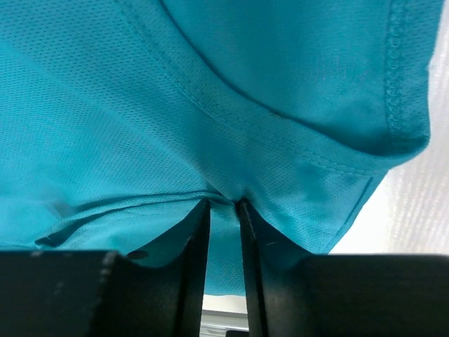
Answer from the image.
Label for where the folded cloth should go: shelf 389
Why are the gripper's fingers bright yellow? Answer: The gripper's fingers are not yellow; they are black.
Tell me which way, left or right, the TCP should go for the t-shirt at (175, 105). Answer: left
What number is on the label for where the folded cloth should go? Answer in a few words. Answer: Shelf 389
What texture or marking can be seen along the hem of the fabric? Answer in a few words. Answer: Lines of stitching
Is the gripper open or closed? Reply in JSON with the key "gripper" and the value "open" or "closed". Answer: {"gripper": "closed"}
